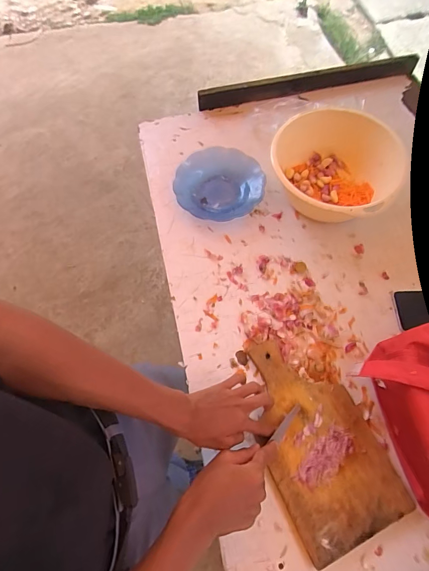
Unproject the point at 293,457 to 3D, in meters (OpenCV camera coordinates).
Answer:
(0.116, 0.253, 0.508)

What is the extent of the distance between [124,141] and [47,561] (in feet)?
6.29

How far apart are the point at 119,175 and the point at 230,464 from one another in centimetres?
163.8

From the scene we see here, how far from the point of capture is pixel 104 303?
1471 mm

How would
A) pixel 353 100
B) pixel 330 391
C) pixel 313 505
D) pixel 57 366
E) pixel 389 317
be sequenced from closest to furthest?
pixel 57 366 < pixel 313 505 < pixel 330 391 < pixel 389 317 < pixel 353 100

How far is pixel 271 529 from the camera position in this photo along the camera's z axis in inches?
18.95

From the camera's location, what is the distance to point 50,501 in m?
0.26

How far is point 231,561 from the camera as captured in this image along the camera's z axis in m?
0.47

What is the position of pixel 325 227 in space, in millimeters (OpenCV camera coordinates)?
(218, -114, 683)

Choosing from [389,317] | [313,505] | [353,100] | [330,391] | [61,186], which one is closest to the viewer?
[313,505]

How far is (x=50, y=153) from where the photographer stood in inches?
71.68

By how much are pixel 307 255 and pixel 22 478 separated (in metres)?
0.56

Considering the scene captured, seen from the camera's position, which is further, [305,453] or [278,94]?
[278,94]

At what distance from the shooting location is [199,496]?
38.7 centimetres

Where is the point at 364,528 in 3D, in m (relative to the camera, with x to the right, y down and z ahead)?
(0.205, 0.330, 0.471)

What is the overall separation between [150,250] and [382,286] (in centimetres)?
112.1

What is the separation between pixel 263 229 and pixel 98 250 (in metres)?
1.07

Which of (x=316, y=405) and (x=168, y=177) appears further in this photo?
(x=168, y=177)

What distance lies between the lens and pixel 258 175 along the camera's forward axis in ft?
2.33

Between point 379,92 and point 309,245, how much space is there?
494 millimetres

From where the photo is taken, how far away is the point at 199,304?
0.62 metres

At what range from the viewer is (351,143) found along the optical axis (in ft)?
2.34

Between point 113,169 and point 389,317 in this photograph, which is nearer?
point 389,317
